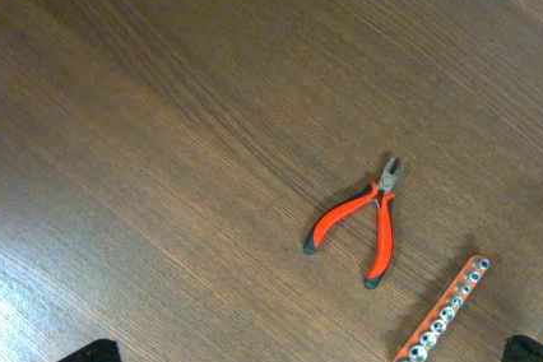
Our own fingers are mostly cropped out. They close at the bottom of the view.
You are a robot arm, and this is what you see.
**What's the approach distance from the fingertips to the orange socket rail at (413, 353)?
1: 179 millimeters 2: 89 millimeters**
1

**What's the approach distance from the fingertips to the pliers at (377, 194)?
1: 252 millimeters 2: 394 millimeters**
1

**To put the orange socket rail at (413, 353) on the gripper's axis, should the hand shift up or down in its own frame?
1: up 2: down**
2

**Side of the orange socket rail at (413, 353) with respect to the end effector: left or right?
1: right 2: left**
1

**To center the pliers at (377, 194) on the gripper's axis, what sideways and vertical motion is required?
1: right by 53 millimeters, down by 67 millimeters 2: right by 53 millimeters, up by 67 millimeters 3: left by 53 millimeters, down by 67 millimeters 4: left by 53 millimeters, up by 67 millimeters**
1

